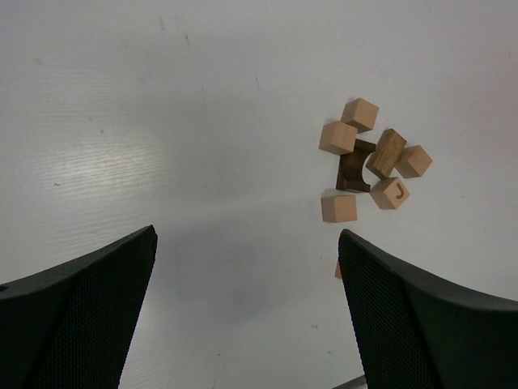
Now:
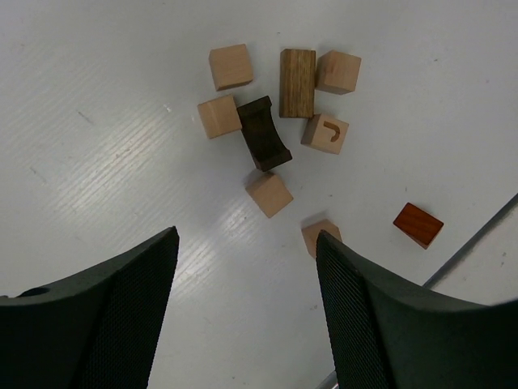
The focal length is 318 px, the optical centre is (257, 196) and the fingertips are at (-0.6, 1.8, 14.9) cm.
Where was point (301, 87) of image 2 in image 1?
[390, 156]
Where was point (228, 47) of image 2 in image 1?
[370, 103]
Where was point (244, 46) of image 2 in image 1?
[377, 109]
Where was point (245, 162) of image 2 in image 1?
[329, 180]
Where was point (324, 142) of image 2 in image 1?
[392, 195]
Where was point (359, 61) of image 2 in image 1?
[431, 161]
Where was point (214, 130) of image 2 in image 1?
[337, 140]
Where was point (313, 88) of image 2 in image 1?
[395, 162]
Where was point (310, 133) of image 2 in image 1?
[382, 186]
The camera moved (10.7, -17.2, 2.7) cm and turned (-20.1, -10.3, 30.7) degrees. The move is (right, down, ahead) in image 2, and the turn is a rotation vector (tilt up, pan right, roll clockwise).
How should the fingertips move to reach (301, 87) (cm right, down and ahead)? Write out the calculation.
Match in image 1: (390, 156)
Lens distortion: small
With the camera's turn undone = (390, 156) rotated by (20.1, 10.3, -30.7) degrees = (405, -76)
Shift in y = -76 - 87 = -163 px
Pixels from centre = -76 - 196 = -272 px
Depth = (focal length * move down - pixels from centre * move ahead) / shift = (318 * (-17.2) - (-272) * 2.7) / (-163) = (-5469.6 - (-734.4)) / (-163) = -4735.2 / (-163) = 29.1 cm
Right of the camera = (x - centre x) * depth / focal length = (301 - 257) * 29.1 / 318 = 4.0 cm
Down from the camera = (y - centre y) * depth / focal length = (87 - 196) * 29.1 / 318 = -10.0 cm
Offset = (right, down, depth) - fingertips = (4.0, -10.0, 29.1) - (-0.6, 1.8, 14.9) = (4.6, -11.8, 14.2) cm
Is that point where the fingertips would close? no
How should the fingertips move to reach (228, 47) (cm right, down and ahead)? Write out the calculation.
Match in image 1: (370, 103)
Lens distortion: small
With the camera's turn undone = (370, 103) rotated by (20.1, 10.3, -30.7) degrees = (351, -131)
Shift in y = -131 - 47 = -178 px
Pixels from centre = -131 - 196 = -327 px
Depth = (focal length * move down - pixels from centre * move ahead) / shift = (318 * (-17.2) - (-327) * 2.7) / (-178) = (-5469.6 - (-882.9)) / (-178) = -4586.7 / (-178) = 25.8 cm
Right of the camera = (x - centre x) * depth / focal length = (228 - 257) * 25.8 / 318 = -2.4 cm
Down from the camera = (y - centre y) * depth / focal length = (47 - 196) * 25.8 / 318 = -12.1 cm
Offset = (right, down, depth) - fingertips = (-2.4, -12.1, 25.8) - (-0.6, 1.8, 14.9) = (-1.8, -13.9, 10.9) cm
Is that point where the fingertips would close? no
